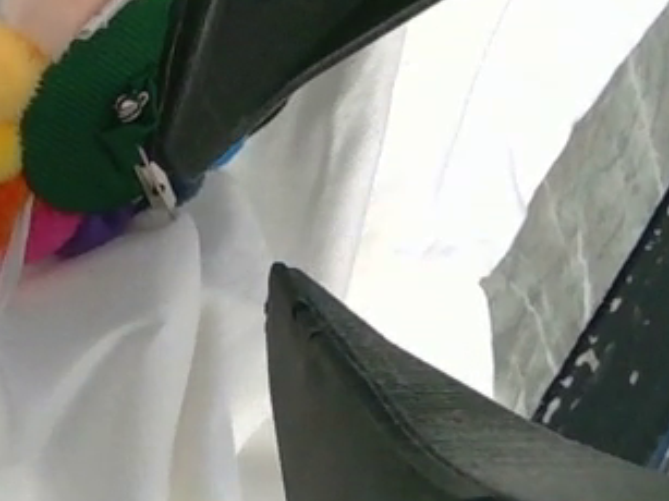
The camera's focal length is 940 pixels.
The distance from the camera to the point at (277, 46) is 170 mm.
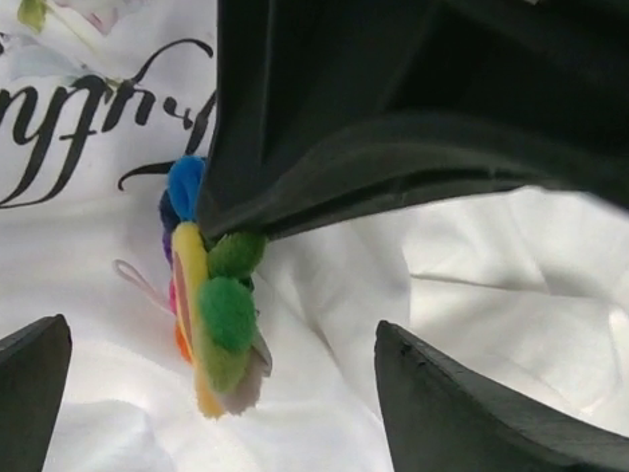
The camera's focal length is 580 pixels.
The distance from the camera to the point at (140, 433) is 211 mm.
